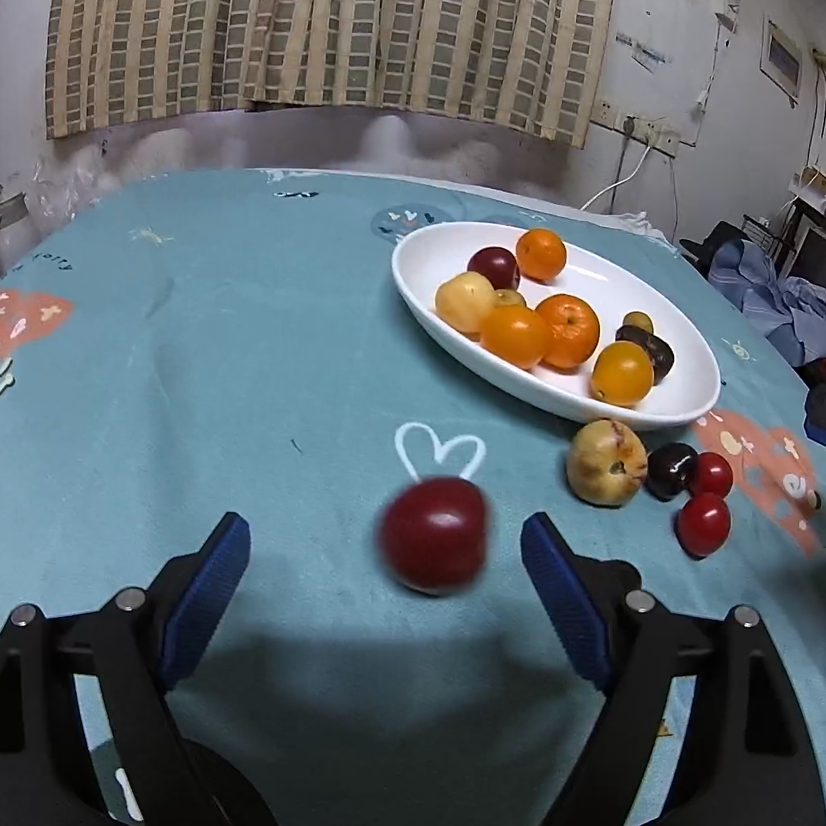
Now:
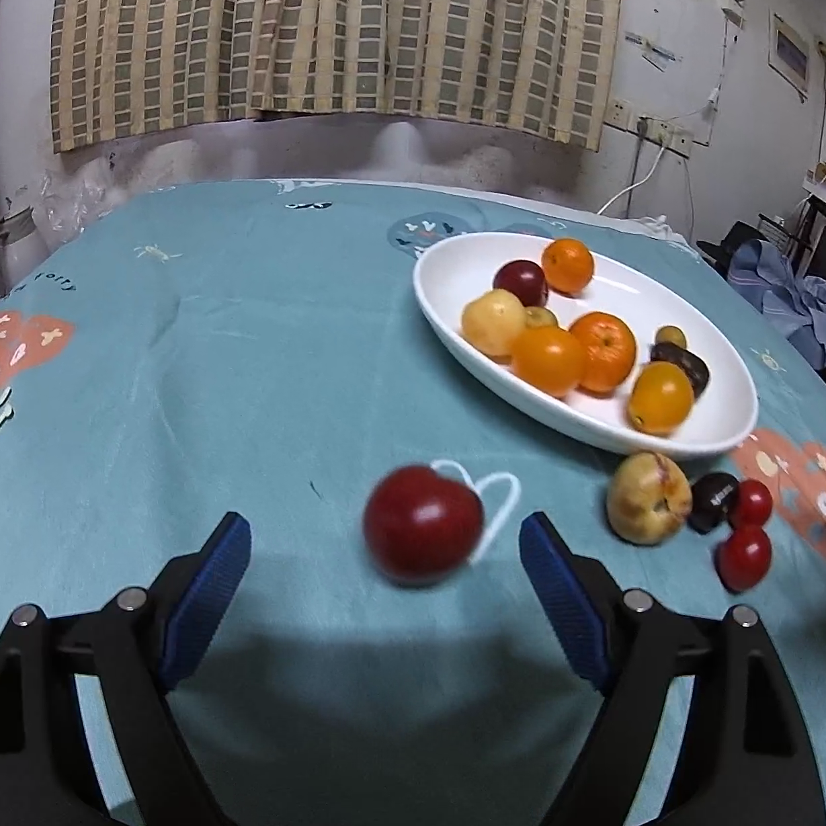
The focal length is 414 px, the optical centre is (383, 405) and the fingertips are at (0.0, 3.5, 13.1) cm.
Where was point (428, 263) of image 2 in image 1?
[406, 249]
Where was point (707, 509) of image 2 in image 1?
[665, 476]
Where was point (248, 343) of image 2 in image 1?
[238, 321]
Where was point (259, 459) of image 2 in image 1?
[248, 423]
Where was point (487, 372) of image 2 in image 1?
[458, 346]
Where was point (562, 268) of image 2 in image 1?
[535, 256]
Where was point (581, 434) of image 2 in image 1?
[543, 402]
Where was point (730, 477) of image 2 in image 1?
[690, 449]
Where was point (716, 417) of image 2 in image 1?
[677, 394]
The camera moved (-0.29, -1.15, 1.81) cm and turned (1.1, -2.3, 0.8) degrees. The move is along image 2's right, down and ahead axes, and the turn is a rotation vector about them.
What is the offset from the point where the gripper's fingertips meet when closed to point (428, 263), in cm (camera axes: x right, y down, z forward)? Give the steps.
In image 1: (406, 249)
Lens distortion: small
With the camera's turn undone = (406, 249) rotated by (-1.1, 2.3, -0.8) degrees = (420, 257)
Parallax in x = 420 − 428 = -8 px, too small to triangulate
Estimated depth ≈ 26.1 cm
Right of the camera ≈ 3.0 cm
Down from the camera ≈ -9.3 cm
Offset = (right, down, depth) − fingertips = (3.0, -9.3, 26.1) − (0.0, 3.5, 13.1) = (3.0, -12.8, 13.0) cm
Between the fingers? no
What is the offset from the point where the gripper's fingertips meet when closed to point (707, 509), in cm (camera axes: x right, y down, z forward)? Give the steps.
In image 1: (665, 476)
Lens distortion: too large to triangulate
Estimated depth ≈ 14.5 cm
Right of the camera ≈ 15.2 cm
Down from the camera ≈ 4.9 cm
Offset = (right, down, depth) − fingertips = (15.2, 4.9, 14.5) − (0.0, 3.5, 13.1) = (15.2, 1.4, 1.4) cm
Between the fingers? no
